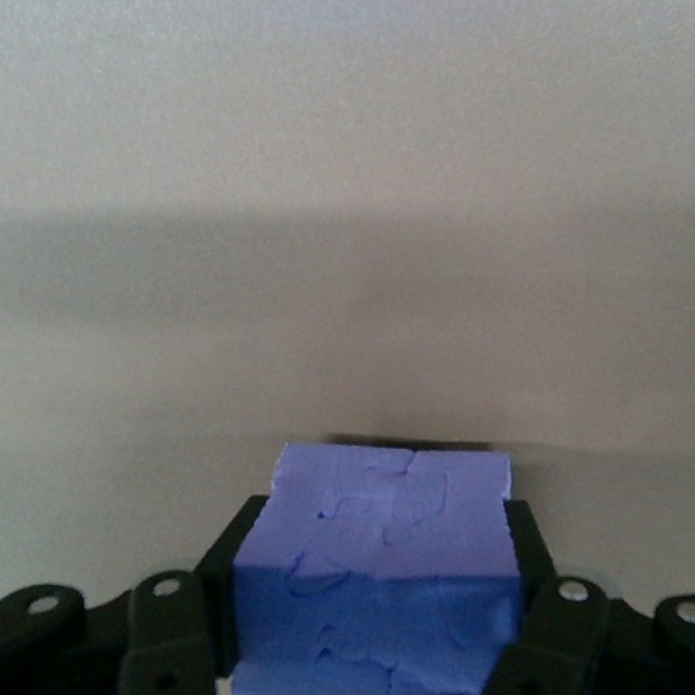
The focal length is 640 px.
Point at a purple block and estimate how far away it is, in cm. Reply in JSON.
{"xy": [377, 581], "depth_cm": 12.6}
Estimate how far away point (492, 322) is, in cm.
17.1
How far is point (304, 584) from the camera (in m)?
0.126
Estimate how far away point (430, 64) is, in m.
0.151
